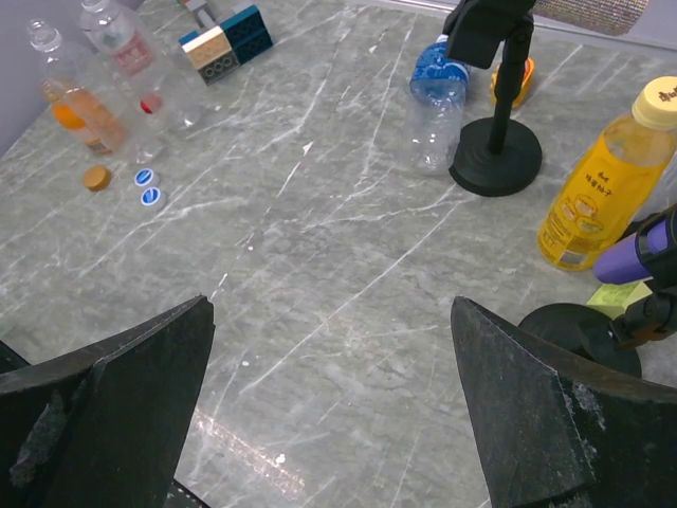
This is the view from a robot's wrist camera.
Best lateral move for the gripper to clear the label: left.
The way the label must go, vertically in the frame, to land at the cap at (654, 108) is up.
Direction to move the gripper sideways, away from the yellow bottle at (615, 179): left.
With respect to the fingertips, the cap at (654, 108) shows up on the right side of the frame.
